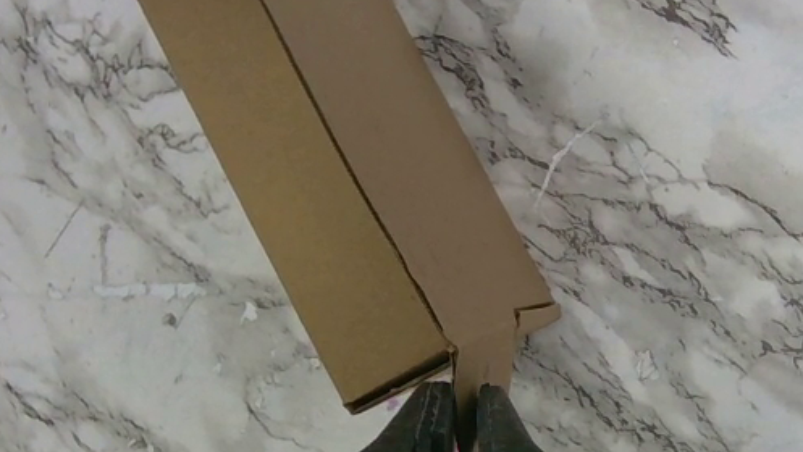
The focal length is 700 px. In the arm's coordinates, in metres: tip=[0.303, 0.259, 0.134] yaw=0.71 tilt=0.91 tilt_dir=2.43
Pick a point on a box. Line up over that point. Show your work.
Box: pixel (407, 273)
Spot straight below the gripper: (536, 364)
Gap right in the picture ≈ -0.019 m
Gap up in the picture ≈ 0.028 m
Picture right, in the arm's axes = (cos(yaw), sin(yaw)) = (cos(0.71), sin(0.71)) = (0.758, 0.652)
Picture up, in the arm's axes = (-sin(yaw), cos(yaw)) = (-0.652, 0.758)
Move = gap right × picture right + gap up × picture up = -0.019 × (0.758, 0.652) + 0.028 × (-0.652, 0.758) = (-0.033, 0.009) m
Target = tip + move = (0.303, 0.259) + (-0.033, 0.009) = (0.270, 0.268) m
Distance to move = √((-0.033)² + 0.009²) = 0.034 m
Lined up to begin with (within 0.02 m)? 0.034 ≥ 0.02, so no
